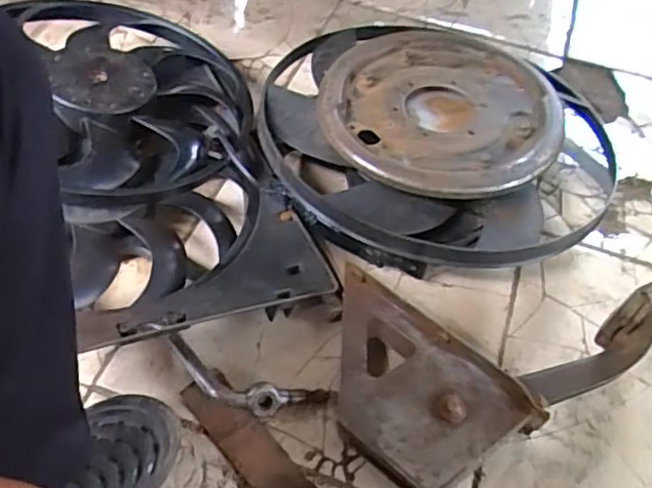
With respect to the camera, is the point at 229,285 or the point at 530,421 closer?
the point at 530,421

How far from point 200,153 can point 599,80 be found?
603 millimetres

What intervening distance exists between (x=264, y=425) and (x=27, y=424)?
0.26 meters

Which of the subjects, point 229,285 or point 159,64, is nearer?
point 229,285

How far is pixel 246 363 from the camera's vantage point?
0.69 meters

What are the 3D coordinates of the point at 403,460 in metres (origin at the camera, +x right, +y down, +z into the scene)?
(0.070, 0.197, 0.571)

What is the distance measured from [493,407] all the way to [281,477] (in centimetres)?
21.3

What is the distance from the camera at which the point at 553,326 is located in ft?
2.35

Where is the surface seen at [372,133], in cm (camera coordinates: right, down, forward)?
(5.4, -12.9, 73.2)

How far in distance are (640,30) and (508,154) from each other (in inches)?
21.93

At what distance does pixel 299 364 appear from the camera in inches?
26.93

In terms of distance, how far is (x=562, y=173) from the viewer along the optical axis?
0.84 m

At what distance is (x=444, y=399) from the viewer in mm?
577

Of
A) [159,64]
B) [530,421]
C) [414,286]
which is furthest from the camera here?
[159,64]

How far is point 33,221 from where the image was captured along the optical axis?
14.60 inches

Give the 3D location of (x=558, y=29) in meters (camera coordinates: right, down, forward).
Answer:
(0.417, -0.386, 1.129)

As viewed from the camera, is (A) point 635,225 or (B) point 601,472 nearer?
(B) point 601,472

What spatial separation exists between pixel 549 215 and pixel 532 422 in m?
0.30

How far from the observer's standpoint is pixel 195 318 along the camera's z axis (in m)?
0.62

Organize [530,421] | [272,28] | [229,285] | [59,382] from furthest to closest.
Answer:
[272,28]
[229,285]
[530,421]
[59,382]

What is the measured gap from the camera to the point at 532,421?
23.81 inches

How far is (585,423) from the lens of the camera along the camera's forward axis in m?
0.65

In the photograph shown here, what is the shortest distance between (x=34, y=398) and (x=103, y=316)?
0.18 metres
